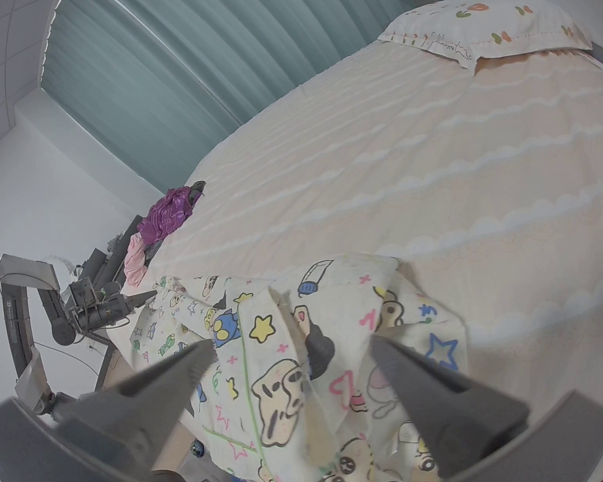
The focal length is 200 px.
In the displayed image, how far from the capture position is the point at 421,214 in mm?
173

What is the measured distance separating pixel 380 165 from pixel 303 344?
0.724 feet

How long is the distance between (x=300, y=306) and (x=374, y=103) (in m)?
0.40

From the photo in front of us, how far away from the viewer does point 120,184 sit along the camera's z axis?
74.63 inches

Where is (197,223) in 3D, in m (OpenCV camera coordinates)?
(-0.310, -0.051, 0.555)

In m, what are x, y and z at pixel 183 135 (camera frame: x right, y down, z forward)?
(-1.123, -1.025, 1.623)

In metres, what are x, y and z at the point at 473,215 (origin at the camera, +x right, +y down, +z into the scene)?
(0.145, -0.021, 0.141)

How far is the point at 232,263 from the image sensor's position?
0.32m

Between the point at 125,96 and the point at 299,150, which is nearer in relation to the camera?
the point at 299,150

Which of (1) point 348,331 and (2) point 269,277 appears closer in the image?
(1) point 348,331

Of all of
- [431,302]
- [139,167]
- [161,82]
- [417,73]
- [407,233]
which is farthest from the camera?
[139,167]

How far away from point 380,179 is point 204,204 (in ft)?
1.94

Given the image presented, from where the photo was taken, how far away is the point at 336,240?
219 millimetres

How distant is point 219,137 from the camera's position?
1.64m

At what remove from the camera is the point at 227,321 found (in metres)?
0.17

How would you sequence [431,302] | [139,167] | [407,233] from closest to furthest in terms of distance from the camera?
[431,302] → [407,233] → [139,167]

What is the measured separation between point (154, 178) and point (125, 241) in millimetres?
858

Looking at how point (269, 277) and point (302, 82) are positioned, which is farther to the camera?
point (302, 82)

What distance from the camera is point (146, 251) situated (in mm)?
732

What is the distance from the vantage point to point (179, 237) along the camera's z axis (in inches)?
23.75

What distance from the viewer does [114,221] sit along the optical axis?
74.88 inches

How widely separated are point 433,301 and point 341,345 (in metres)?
0.07

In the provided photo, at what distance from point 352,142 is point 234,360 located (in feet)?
1.09
